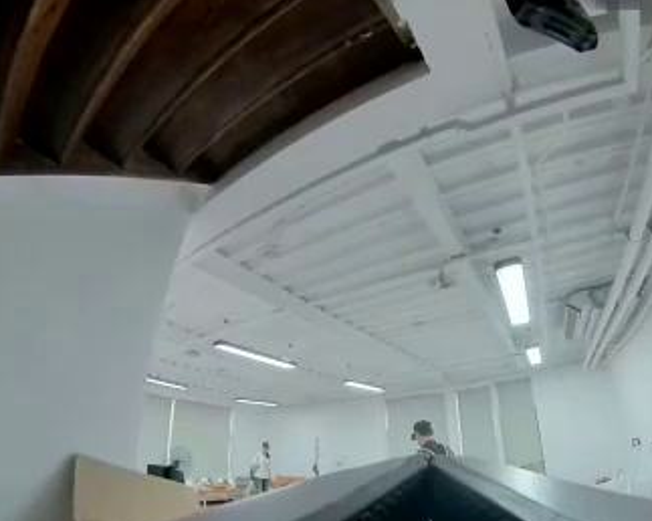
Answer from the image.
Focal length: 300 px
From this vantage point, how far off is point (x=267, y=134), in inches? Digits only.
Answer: 59.3
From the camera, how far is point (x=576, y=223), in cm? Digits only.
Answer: 168.9
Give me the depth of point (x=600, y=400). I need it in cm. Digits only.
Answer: 271.4
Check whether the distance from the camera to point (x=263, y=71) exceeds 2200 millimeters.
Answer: no
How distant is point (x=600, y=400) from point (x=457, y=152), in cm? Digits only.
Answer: 406.0
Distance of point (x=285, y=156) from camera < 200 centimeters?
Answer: yes
